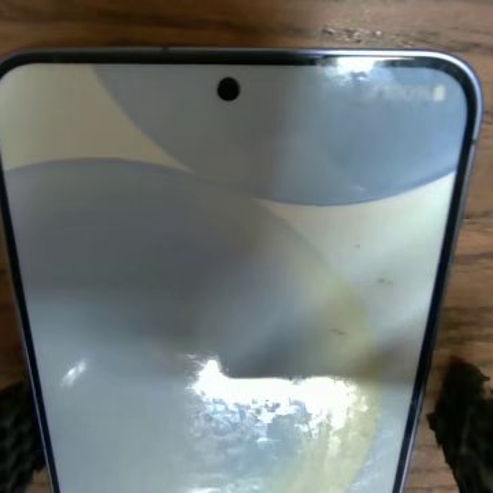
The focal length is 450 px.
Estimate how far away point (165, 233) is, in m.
0.07
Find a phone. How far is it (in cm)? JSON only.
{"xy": [230, 182], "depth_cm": 7.1}
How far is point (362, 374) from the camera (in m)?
0.09
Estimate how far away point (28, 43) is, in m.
0.07
